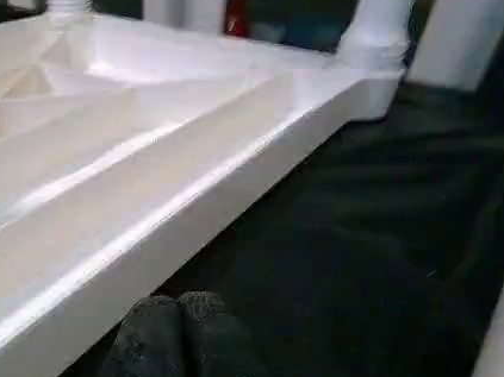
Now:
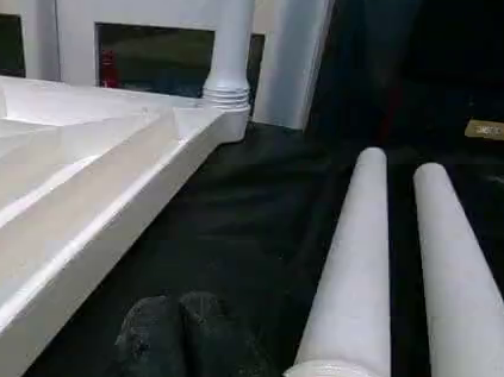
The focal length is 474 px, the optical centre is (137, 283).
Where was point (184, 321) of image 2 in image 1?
on the gripper
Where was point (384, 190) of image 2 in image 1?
out of view
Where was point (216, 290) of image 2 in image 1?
[332, 318]
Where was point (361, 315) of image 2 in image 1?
out of view
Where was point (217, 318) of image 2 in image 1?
on the gripper
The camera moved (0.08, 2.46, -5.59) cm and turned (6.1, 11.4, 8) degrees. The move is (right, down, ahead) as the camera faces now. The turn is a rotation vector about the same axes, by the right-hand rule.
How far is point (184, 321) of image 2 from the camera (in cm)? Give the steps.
In image 1: it moves with the camera, so can't triangulate
Estimated depth ≈ 10.2 cm
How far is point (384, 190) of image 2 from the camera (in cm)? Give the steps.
In image 1: out of view, so can't triangulate
Estimated depth ≈ 33.7 cm
